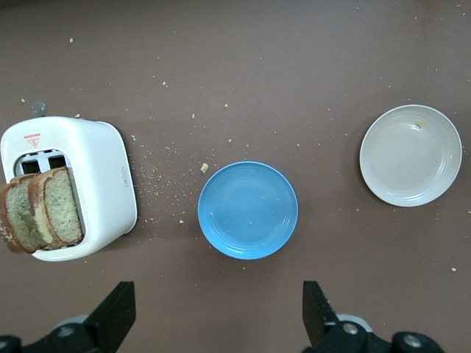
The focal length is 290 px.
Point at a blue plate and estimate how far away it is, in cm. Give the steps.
Pixel: (247, 205)
Edges: (198, 210), (297, 210)
Apparent span = 297 − 198 = 99 px
True span ≈ 19.8 cm
Depth = focal length × true span / apparent span = 290 × 19.8 / 99 = 58.0 cm
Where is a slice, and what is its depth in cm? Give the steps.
Pixel: (53, 204)
Edges: (44, 172), (63, 246)
Apparent span = √((63 − 44)² + (246 − 172)²) = 76 px
True span ≈ 11.2 cm
Depth = focal length × true span / apparent span = 290 × 11.2 / 76 = 42.7 cm
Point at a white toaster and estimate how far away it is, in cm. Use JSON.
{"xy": [37, 145], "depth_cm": 41.8}
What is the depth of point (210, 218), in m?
0.585
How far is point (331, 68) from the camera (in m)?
0.558
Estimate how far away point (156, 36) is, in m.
0.556
